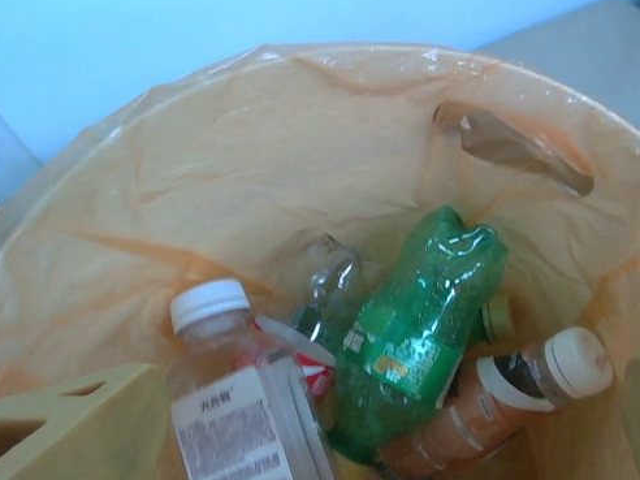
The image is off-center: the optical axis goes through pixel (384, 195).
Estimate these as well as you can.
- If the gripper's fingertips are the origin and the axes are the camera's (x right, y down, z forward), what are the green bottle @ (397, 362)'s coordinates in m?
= (0.005, 0.050, 0.164)
